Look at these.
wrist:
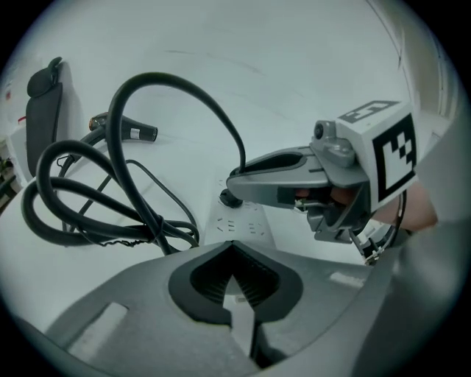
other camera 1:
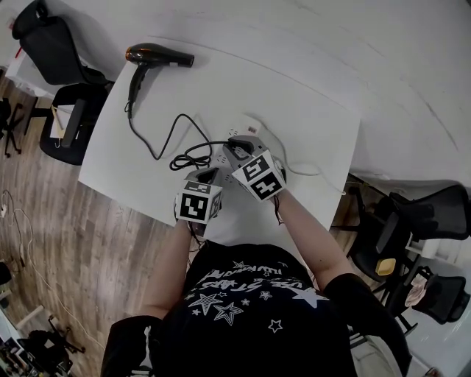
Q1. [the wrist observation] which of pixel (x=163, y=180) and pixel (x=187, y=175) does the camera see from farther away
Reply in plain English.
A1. That's pixel (x=187, y=175).

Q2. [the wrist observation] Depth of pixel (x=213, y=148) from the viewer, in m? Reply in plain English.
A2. Pixel (x=213, y=148) sits about 0.402 metres away.

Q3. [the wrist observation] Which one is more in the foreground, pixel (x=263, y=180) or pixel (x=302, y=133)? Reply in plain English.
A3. Pixel (x=263, y=180) sits closer.

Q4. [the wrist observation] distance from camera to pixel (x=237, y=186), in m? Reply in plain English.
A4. The depth is 0.117 metres.

